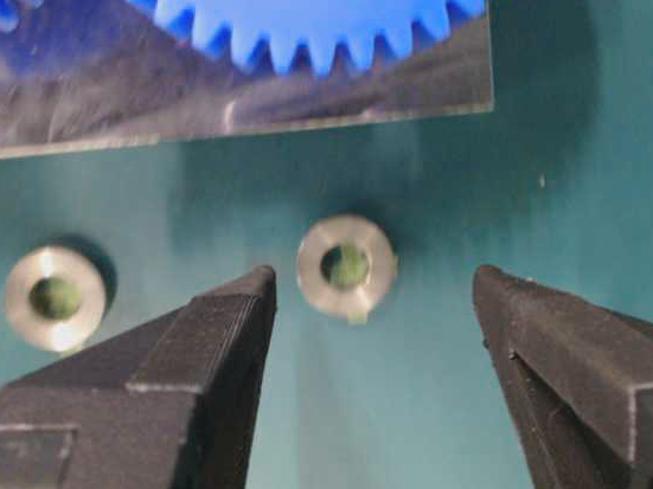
Depth of the spot at <443, 137> from the viewer?
19.3 cm

Give me the depth of the spot at <69, 14>.
16.0 cm

Estimate, in the real 3D scene, the distance from the spot at <642, 381> to the spot at <420, 27>.
6.7 cm

